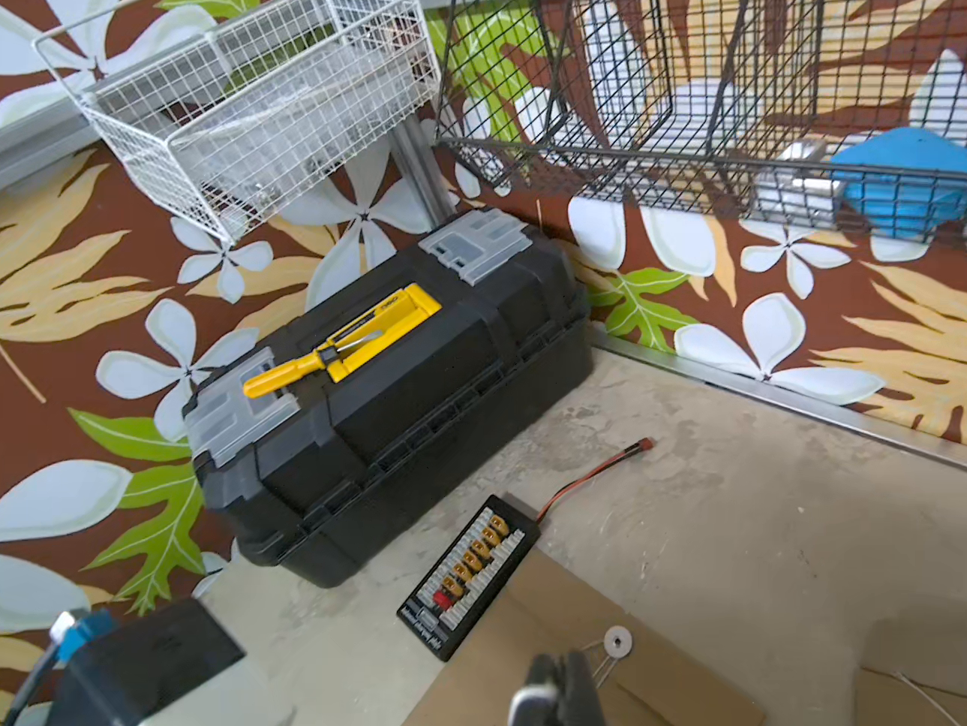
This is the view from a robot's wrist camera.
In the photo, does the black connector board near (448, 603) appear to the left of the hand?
Yes
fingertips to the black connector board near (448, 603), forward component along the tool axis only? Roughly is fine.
0.28 m
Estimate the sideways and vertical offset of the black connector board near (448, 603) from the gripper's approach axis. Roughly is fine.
Left 0.10 m; down 0.29 m
